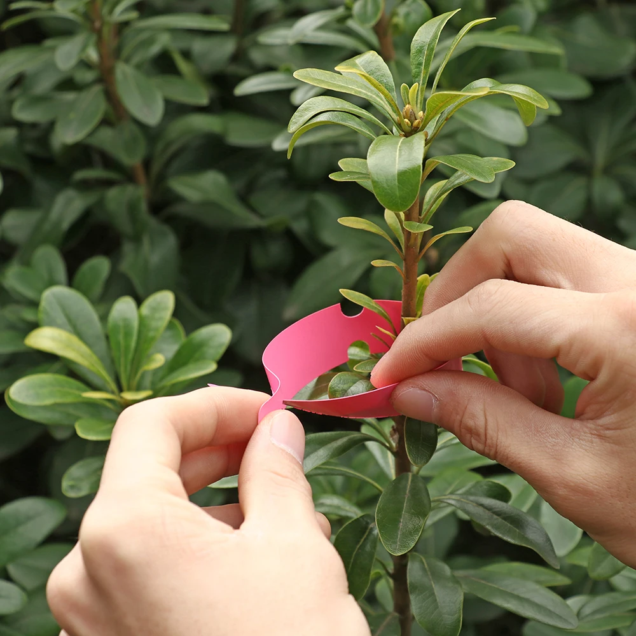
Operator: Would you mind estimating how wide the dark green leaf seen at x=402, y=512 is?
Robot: 1.8 cm
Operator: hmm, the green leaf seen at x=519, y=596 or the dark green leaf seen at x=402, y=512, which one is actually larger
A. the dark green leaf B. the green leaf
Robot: B.
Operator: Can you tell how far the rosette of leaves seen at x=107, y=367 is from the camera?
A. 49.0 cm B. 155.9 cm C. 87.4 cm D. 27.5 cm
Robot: A.
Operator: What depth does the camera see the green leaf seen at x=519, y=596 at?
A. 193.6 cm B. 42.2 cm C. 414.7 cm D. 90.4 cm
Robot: B.
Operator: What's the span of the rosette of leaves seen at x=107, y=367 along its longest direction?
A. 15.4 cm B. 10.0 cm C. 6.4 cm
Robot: B.
